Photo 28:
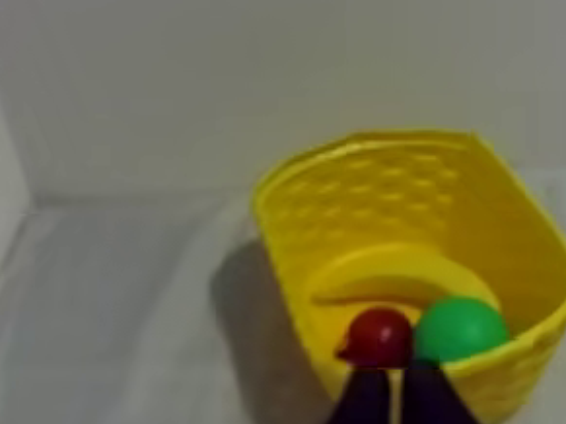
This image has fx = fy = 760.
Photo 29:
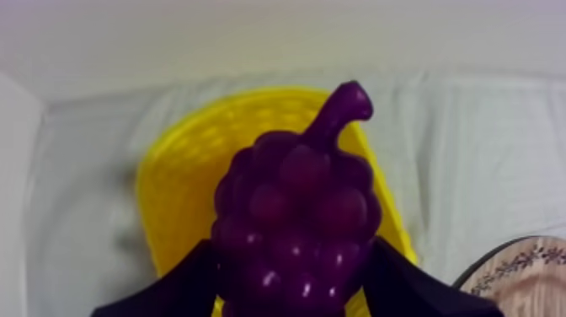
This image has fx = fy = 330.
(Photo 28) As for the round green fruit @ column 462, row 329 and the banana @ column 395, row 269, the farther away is the banana.
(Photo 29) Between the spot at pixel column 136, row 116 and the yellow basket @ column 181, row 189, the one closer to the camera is the yellow basket @ column 181, row 189.
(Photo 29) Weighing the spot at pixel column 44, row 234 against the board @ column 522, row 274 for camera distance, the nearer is the board @ column 522, row 274.
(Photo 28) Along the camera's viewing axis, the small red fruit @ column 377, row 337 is 51.8 cm out.
